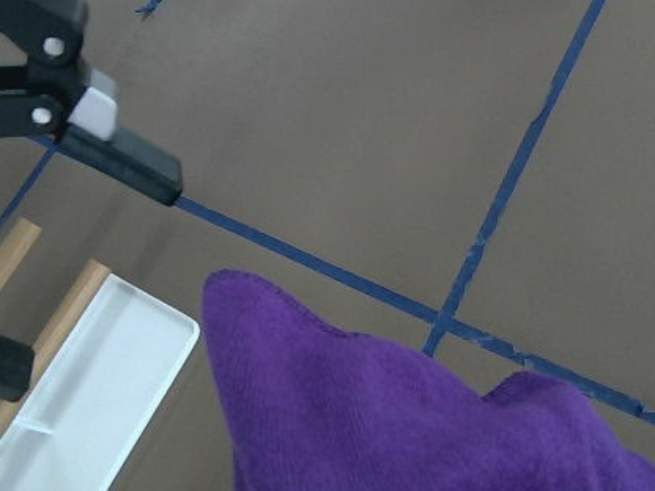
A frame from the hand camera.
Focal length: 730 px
(1) So which is further, the point at (49, 186) or the point at (638, 431)? Answer in JSON.
Solution: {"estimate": "point at (49, 186)"}
(2) Please tell me the depth of the point at (136, 35) as seen from the camera. Give it in cm. Answer in JSON.
Solution: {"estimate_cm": 69.5}
(3) what depth is the point at (616, 120) at
Give it in cm. Answer in JSON.
Solution: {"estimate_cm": 49.8}
(4) How much distance separates the camera from the point at (359, 142)? Give it in cm. Answer in JSON.
Solution: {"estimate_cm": 56.2}
(5) Find the distance between the point at (129, 103) and the point at (150, 258). Give it in cm. Answer in JSON.
Solution: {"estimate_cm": 16.5}
(6) Could you tell me how far apart the point at (616, 120) and the point at (359, 142) really are? Give it in cm. Answer in JSON.
Solution: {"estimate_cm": 18.6}
(7) Between the point at (49, 186) and the point at (638, 431), how far is it? Give it in cm. Answer in JSON.
Solution: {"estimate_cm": 51.2}
